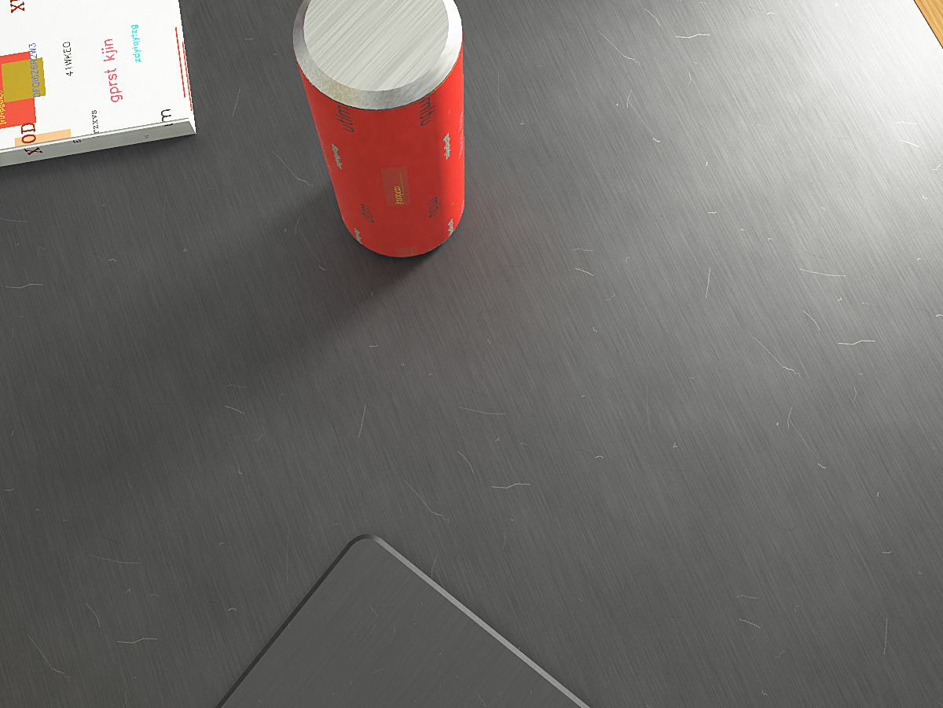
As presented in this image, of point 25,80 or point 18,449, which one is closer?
point 18,449

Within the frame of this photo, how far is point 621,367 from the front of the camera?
0.442 metres

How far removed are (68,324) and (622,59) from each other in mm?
265

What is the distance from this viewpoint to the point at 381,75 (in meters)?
0.329

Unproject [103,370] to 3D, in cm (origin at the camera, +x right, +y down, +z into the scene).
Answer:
(-15.1, 0.7, 44.2)

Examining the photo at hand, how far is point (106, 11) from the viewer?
0.473 metres

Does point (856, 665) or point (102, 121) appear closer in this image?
point (856, 665)

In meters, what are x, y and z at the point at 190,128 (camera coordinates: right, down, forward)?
(-0.122, -0.097, 0.467)

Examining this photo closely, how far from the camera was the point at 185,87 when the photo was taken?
18.75 inches

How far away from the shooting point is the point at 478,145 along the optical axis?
0.470m

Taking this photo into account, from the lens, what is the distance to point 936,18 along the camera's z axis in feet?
4.644

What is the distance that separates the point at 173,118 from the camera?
1.507ft

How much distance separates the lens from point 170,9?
0.474 metres

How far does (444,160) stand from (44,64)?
20.2cm

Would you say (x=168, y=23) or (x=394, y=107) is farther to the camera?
(x=168, y=23)

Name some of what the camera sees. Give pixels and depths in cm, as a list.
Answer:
- can (388, 116): 33.4 cm

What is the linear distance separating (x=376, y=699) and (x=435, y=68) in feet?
0.738
